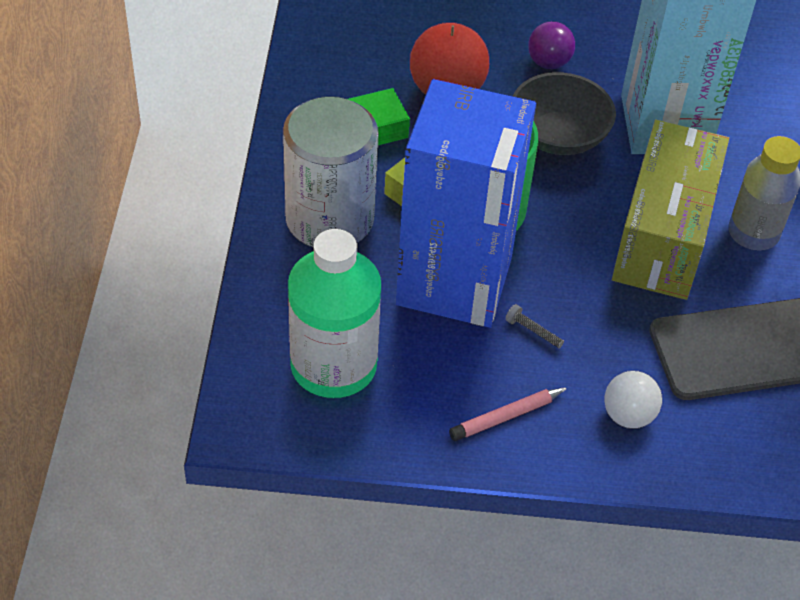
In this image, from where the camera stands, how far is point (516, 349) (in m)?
1.17

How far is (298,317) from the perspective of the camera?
107.8 centimetres

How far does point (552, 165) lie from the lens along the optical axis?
1.30 m

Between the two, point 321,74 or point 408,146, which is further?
point 321,74

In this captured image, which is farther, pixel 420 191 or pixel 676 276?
pixel 676 276

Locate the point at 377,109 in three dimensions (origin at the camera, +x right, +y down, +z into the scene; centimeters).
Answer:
(-2.0, -16.6, 129.7)

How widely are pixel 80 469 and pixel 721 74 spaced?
937 millimetres

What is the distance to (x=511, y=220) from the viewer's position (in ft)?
3.70

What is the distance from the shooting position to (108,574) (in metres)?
1.70

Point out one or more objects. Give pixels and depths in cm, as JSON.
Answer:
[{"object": "bolt", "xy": [532, 326], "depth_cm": 117.6}, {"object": "bottle", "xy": [766, 195], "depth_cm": 119.8}]

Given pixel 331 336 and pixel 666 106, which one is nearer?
pixel 331 336

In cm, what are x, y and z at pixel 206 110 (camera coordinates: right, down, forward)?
(-28.2, -27.6, 216.9)

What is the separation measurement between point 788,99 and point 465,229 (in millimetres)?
424

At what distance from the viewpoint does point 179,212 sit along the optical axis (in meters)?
2.04

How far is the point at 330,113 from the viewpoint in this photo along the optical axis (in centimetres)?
117.3

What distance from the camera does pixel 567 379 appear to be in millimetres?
1159

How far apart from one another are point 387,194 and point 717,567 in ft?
2.40

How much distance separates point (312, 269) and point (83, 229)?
86.1cm
